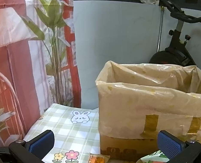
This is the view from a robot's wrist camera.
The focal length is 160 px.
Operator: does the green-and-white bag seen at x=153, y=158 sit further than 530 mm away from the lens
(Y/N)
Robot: N
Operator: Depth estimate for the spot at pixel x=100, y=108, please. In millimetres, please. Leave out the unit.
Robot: 349
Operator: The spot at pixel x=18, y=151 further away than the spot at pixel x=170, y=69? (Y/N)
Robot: N
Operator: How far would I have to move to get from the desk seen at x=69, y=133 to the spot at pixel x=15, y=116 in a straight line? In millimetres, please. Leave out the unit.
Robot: 203
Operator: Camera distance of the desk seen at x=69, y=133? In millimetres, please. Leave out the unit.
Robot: 522
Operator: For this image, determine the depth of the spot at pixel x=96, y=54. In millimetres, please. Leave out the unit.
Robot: 1342
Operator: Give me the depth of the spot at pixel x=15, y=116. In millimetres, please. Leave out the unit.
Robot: 493
